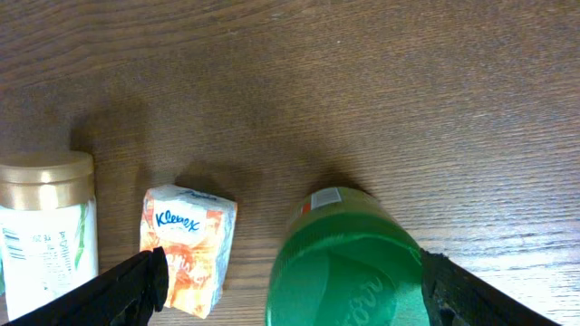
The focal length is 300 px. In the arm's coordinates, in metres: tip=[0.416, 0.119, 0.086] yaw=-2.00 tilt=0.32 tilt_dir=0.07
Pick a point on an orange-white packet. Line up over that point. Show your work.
Orange-white packet: pixel (188, 220)
Going straight down, the gripper lands at: (291, 255)
Gap right in the picture ≈ -0.071 m
Gap up in the picture ≈ -0.011 m (as if seen from straight overhead; perspective puts the point's pixel above the landing spot)
Picture right, in the arm's axes = (cos(yaw), sin(yaw)) = (cos(-2.00), sin(-2.00)) = (-0.416, -0.909)
Picture up, in the arm's axes = (-sin(yaw), cos(yaw)) = (0.909, -0.416)
Move = gap right · picture right + gap up · picture up = -0.071 · (-0.416, -0.909) + (-0.011) · (0.909, -0.416) = (0.020, 0.069) m
New position = tip + move = (0.416, 0.119) + (0.020, 0.069) = (0.436, 0.188) m
Distance to move = √(0.020² + 0.069²) = 0.072 m
Already lined up (within 0.02 m)? 0.072 ≥ 0.02, so no
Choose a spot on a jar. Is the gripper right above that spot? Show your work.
Jar: pixel (47, 184)
Going straight down, the gripper lands at: (291, 255)
Gap right in the picture ≈ -0.150 m
Gap up in the picture ≈ 0.011 m
Picture right, in the arm's axes = (cos(yaw), sin(yaw)) = (cos(-2.00), sin(-2.00)) = (-0.416, -0.909)
Picture up, in the arm's axes = (-sin(yaw), cos(yaw)) = (0.909, -0.416)
Move = gap right · picture right + gap up · picture up = -0.150 · (-0.416, -0.909) + 0.011 · (0.909, -0.416) = (0.072, 0.132) m
New position = tip + move = (0.416, 0.119) + (0.072, 0.132) = (0.488, 0.251) m
Distance to move = √(0.072² + 0.132²) = 0.150 m
Lined up (within 0.02 m)? 0.150 ≥ 0.02, so no
